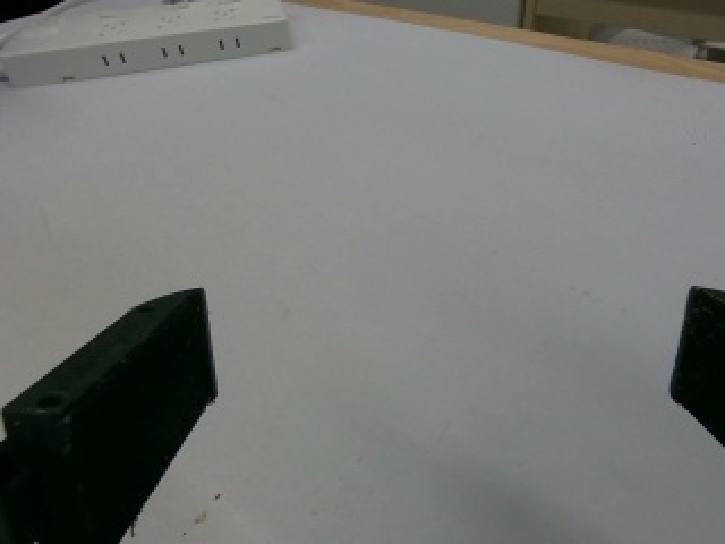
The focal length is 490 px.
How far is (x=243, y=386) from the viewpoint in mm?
172

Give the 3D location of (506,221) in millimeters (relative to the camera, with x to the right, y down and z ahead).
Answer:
(67, -24, 224)

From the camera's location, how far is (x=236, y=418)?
16.3 centimetres

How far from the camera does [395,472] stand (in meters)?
0.144

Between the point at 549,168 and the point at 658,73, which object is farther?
the point at 658,73

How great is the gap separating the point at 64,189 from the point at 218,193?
3.46 inches

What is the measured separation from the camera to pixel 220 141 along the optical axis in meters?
0.303

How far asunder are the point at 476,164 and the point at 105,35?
1.045 feet

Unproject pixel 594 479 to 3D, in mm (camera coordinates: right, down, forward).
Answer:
(66, 59, 136)

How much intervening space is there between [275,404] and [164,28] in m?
0.355

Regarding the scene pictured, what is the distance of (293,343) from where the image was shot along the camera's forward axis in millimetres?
184

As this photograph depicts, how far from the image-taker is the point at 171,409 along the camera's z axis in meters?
0.080

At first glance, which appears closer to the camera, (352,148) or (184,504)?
(184,504)

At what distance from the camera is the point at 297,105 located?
33.2cm

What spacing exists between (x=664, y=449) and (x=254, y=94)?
323 mm

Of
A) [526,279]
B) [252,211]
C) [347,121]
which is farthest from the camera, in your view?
[347,121]

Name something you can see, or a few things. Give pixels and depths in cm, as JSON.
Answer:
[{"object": "strip", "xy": [146, 44], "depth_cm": 38.8}]

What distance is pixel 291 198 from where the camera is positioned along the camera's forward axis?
0.253 m
